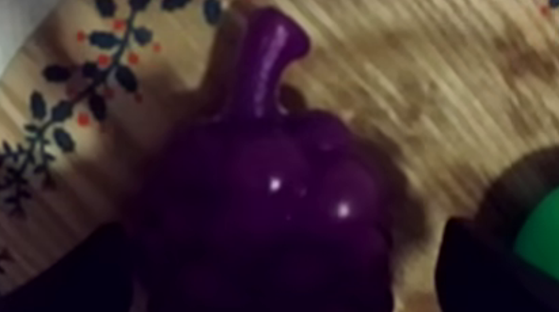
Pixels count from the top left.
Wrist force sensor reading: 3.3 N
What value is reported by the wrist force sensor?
3.3 N.
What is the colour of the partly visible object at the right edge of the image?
Bright green.
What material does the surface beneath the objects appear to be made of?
The surface appears to be made of wood or to have a wood-grain finish.
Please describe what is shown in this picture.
The picture shows a glossy purple object resembling a bunch of grapes with a stem, lying on a wood-grain surface decorated with dark leaves and red berries, with dark gripper fingers at the lower edge and part of a green object at the right.
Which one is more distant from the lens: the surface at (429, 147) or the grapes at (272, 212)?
surface at (429, 147)
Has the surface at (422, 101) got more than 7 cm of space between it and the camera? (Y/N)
Y
